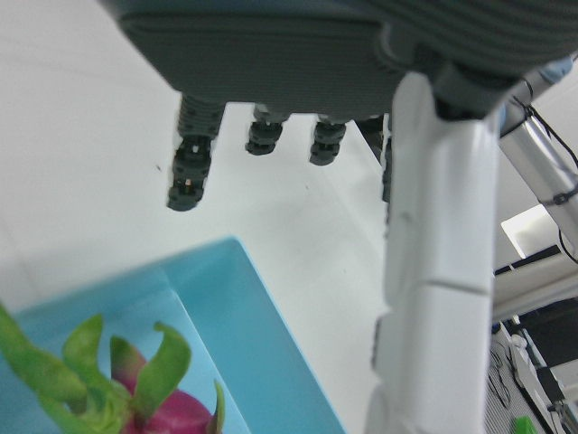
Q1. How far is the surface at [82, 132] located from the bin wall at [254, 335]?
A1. about 299 mm

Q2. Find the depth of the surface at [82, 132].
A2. about 472 mm

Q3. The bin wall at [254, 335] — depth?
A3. about 390 mm

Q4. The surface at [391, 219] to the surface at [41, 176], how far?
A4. about 416 mm

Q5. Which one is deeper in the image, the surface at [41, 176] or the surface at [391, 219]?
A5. the surface at [41, 176]

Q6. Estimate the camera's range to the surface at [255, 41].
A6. about 86 mm

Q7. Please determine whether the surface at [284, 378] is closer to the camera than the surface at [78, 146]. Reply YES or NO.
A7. YES

